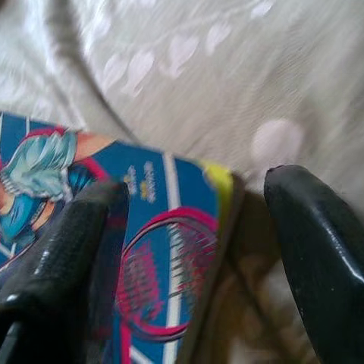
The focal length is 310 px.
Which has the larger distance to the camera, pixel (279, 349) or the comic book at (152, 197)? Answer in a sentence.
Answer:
Seen from the camera, of pixel (279, 349) and the comic book at (152, 197) the further one is the comic book at (152, 197).
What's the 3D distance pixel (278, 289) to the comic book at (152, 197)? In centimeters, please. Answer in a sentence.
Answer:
A straight line from pixel (278, 289) to the comic book at (152, 197) would be 5.7 cm long.
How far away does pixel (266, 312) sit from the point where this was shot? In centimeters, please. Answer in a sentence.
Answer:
The z-distance from the camera to pixel (266, 312) is 9.9 cm.
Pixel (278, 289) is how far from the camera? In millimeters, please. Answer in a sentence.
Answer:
Pixel (278, 289) is at a depth of 98 mm.
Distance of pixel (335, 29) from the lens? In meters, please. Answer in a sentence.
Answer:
Pixel (335, 29) appears at a camera distance of 0.101 m.
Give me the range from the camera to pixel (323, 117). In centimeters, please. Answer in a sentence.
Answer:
Seen from the camera, pixel (323, 117) lies at a depth of 10.0 cm.
